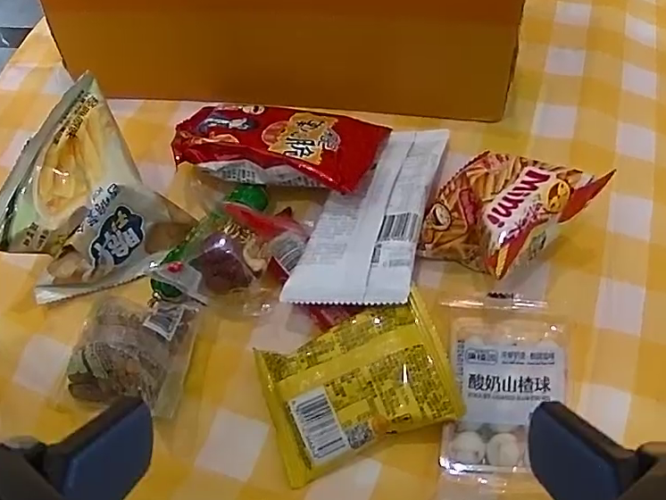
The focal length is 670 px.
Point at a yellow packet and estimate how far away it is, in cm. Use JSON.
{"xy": [375, 375], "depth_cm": 29.7}
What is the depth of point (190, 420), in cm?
31.3
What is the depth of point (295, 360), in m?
0.309
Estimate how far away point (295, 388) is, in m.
0.303
